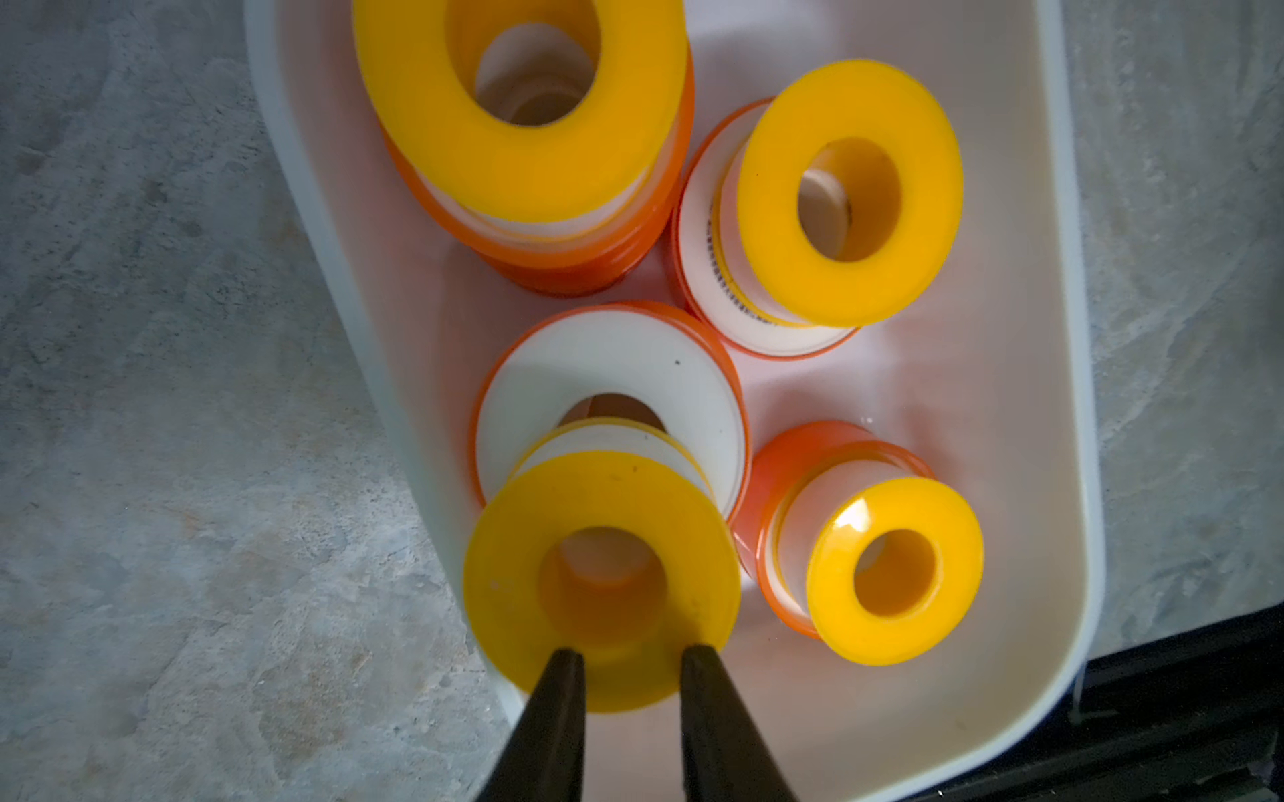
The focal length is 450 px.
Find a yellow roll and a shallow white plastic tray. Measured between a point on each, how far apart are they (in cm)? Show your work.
Yellow roll: at (523, 174), depth ≈ 8.6 cm
Shallow white plastic tray: at (965, 379), depth ≈ 15.2 cm
Offset across the image ≈ 13.7 cm
Depth offset = 15.2 - 8.6 = 6.6 cm
Distance = √(offset across the image² + depth offset²) = √(13.7² + 6.6²) = 15.2 cm
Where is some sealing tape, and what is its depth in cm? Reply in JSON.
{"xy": [840, 488], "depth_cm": 13.8}
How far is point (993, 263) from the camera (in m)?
0.137
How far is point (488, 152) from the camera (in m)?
0.085
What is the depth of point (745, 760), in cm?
6.3
